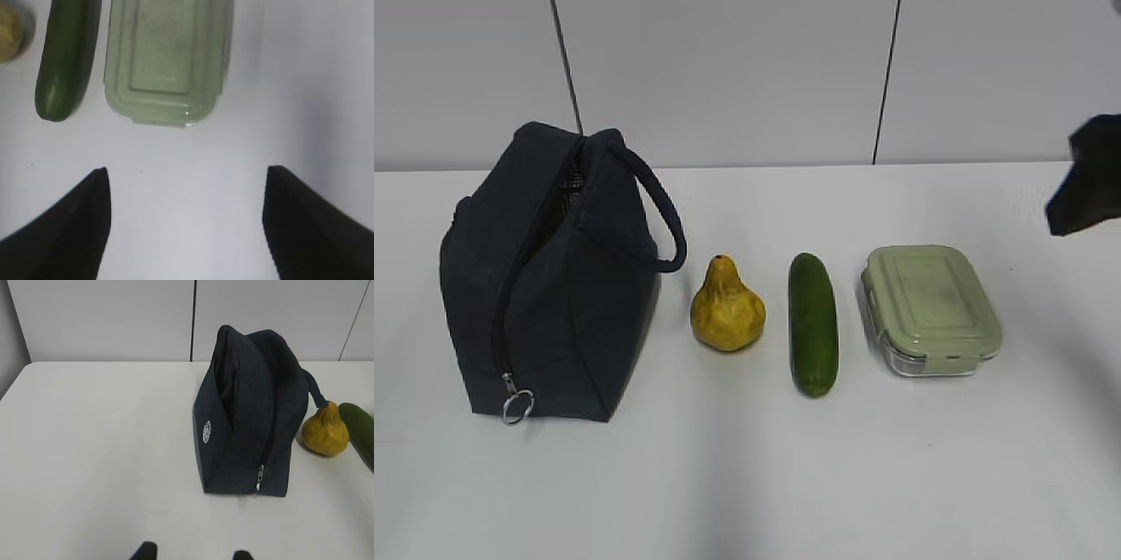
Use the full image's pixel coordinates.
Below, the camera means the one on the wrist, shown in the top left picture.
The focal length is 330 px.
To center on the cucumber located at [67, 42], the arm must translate left.
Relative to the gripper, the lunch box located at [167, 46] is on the left.
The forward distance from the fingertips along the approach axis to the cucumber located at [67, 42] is 0.219 m.
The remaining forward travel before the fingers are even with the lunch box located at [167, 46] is 0.183 m.
